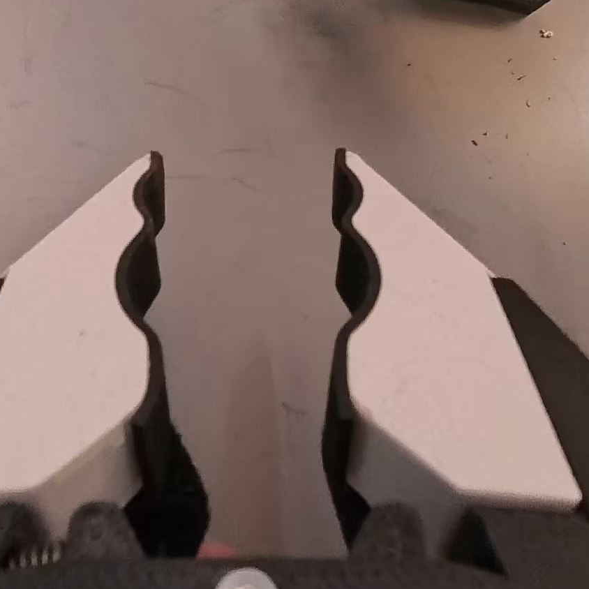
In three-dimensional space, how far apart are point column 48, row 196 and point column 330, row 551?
Approximately 153 millimetres
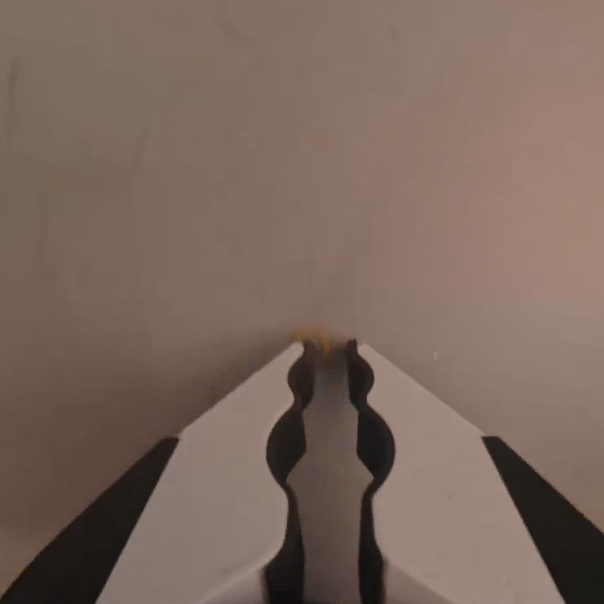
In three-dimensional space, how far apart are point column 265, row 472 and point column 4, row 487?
Approximately 131 millimetres
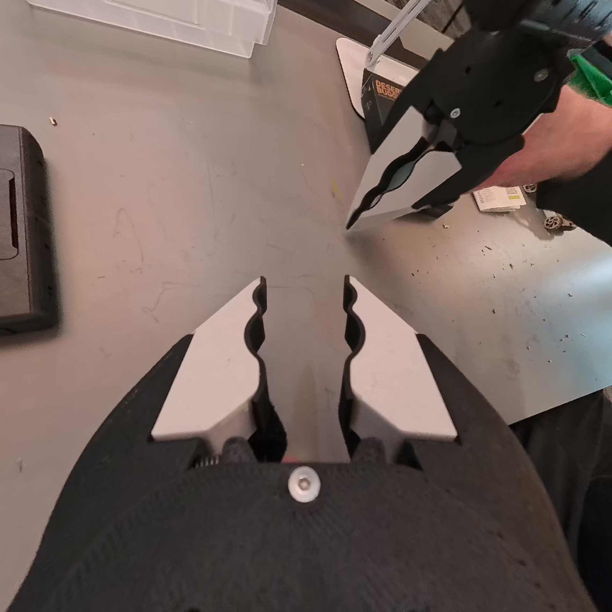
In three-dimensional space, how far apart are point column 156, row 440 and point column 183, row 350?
Approximately 31 millimetres
